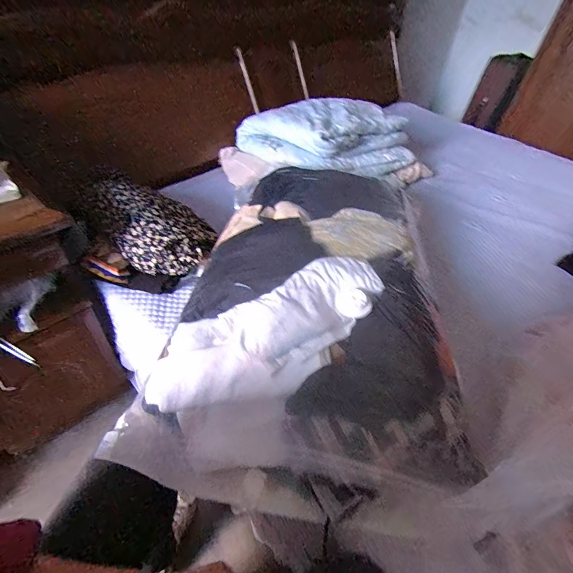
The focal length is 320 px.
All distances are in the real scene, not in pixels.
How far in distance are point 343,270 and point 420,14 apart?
235.9 cm

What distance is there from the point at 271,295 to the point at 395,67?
1.832 m

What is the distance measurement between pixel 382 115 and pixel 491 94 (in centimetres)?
143.0

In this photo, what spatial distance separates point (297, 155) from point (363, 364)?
0.673 meters

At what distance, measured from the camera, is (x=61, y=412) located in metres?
0.877

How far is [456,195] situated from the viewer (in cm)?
113.1

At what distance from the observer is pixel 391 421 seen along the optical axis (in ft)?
1.376

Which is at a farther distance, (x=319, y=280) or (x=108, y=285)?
(x=108, y=285)

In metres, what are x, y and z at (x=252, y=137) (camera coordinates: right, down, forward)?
(-0.111, -0.486, 1.059)

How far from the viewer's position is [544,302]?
2.763 feet

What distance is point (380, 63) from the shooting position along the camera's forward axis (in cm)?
173.2

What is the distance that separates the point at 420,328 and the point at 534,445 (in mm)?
181

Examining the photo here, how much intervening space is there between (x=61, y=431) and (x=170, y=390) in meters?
0.693

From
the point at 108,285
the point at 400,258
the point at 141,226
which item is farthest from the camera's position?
the point at 108,285

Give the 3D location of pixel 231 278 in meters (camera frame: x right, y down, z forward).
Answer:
(-0.094, -0.013, 0.546)

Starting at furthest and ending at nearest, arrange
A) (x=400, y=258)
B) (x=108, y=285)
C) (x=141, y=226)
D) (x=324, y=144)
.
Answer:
(x=324, y=144) → (x=108, y=285) → (x=141, y=226) → (x=400, y=258)

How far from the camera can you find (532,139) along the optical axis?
69.03 inches

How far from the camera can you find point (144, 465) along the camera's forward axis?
0.430m

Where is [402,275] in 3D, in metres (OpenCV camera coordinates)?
(0.195, -0.019, 0.545)

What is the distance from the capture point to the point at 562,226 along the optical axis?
3.373ft

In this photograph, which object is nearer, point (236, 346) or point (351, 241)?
point (236, 346)

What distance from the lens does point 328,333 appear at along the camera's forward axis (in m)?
0.481
